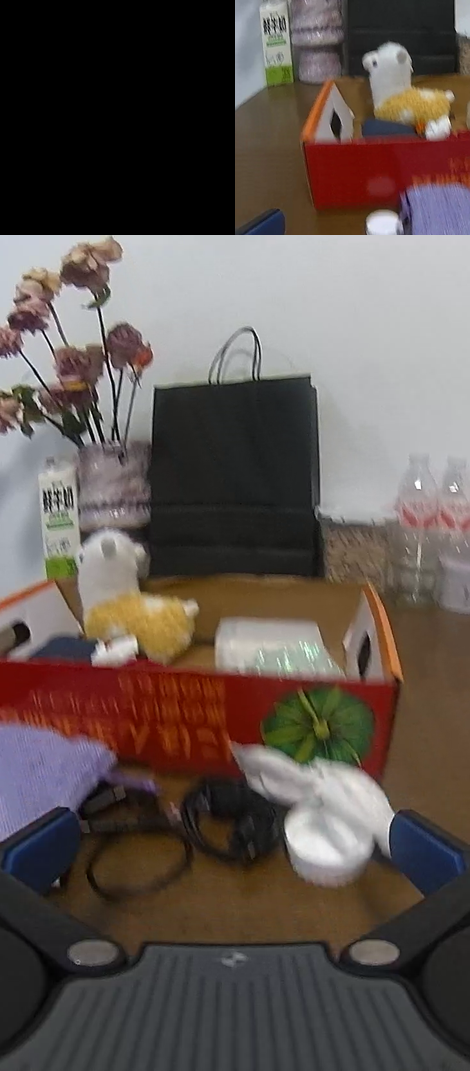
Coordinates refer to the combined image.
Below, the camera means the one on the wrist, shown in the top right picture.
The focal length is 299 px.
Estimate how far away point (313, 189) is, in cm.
25.2
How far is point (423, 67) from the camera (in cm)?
69.5
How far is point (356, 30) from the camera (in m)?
0.671
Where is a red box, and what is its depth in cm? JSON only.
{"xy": [462, 165], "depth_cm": 24.6}
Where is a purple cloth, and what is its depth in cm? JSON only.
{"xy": [445, 229], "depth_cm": 20.9}
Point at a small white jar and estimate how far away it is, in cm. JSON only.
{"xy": [383, 227], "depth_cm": 23.1}
